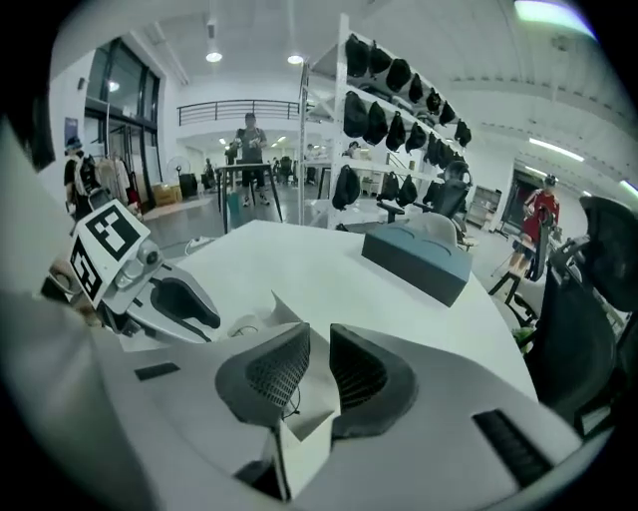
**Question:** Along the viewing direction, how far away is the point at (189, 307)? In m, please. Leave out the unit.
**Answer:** 0.17

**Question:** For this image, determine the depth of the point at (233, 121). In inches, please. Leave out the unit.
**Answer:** 171

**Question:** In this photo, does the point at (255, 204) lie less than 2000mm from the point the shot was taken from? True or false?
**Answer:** false

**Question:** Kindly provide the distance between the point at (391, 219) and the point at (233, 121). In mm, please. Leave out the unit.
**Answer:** 6993

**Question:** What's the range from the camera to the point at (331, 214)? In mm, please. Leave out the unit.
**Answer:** 957

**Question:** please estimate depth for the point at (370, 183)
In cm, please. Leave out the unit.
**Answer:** 407

